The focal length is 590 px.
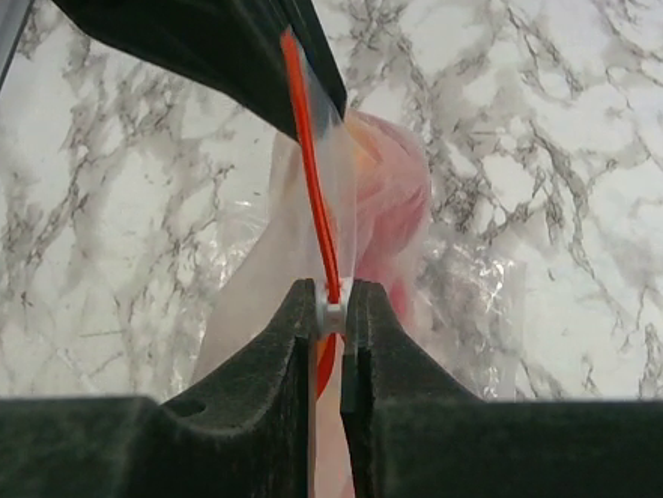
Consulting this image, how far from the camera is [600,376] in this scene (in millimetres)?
411

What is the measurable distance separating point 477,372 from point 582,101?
0.933 feet

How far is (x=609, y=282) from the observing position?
44.5 centimetres

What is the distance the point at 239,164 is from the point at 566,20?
1.206 ft

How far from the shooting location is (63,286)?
454mm

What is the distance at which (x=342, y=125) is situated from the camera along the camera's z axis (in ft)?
0.509

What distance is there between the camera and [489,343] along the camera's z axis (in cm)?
42.4

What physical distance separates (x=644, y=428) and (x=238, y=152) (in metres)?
0.497

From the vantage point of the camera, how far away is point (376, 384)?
0.275ft

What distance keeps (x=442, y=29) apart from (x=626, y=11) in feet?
0.657

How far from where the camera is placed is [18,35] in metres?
0.588

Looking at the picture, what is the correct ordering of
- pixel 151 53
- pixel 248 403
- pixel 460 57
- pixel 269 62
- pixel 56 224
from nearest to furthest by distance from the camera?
pixel 248 403, pixel 269 62, pixel 151 53, pixel 56 224, pixel 460 57

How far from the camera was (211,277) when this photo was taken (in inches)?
17.90

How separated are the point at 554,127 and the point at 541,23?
0.454ft

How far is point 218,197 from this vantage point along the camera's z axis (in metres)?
0.489

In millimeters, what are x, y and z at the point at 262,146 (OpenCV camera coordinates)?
(-59, -89, 513)

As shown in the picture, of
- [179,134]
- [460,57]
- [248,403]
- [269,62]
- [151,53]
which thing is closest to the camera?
[248,403]

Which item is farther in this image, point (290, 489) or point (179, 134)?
point (179, 134)

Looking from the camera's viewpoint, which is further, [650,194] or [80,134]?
[80,134]

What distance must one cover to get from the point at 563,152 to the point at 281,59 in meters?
0.428

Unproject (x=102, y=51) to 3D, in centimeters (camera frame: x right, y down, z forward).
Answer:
(-22.0, -19.0, 57.2)

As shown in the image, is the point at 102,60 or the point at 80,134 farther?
the point at 102,60

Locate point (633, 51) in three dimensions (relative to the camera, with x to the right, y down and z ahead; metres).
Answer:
(0.302, -0.196, 0.562)
